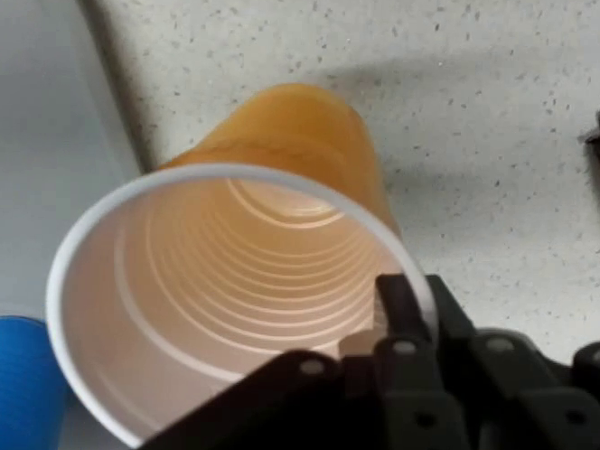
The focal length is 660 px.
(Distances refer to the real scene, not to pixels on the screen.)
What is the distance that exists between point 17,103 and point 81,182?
44 mm

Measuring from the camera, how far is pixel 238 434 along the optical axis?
0.10 m

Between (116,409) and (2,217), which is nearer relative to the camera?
(116,409)

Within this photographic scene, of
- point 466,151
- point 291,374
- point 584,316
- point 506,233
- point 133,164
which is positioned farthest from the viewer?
point 584,316

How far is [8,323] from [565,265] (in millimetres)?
294

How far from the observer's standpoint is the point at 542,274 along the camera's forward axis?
0.35 metres

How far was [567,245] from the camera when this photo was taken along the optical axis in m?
0.34

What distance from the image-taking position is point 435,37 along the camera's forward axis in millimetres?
281

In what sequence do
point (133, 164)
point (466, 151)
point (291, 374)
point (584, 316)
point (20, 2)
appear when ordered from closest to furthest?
point (291, 374)
point (20, 2)
point (133, 164)
point (466, 151)
point (584, 316)

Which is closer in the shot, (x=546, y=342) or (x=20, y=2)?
(x=20, y=2)

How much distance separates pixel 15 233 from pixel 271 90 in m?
0.15

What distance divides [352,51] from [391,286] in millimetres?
158

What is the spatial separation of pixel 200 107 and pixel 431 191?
11.7 cm

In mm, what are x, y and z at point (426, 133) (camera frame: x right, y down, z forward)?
(58, -42, 305)

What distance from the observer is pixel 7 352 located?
0.32 metres

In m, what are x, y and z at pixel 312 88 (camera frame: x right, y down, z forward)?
(0.005, -0.057, 0.278)

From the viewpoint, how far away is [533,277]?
354 mm

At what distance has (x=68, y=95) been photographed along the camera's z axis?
0.28 meters

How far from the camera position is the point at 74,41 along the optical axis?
0.26m

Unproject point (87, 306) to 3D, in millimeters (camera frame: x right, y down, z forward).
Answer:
(-55, 21, 168)

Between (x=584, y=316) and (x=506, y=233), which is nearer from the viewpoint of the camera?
(x=506, y=233)

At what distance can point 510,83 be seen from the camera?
29.4 cm

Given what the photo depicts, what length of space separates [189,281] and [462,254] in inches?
7.08
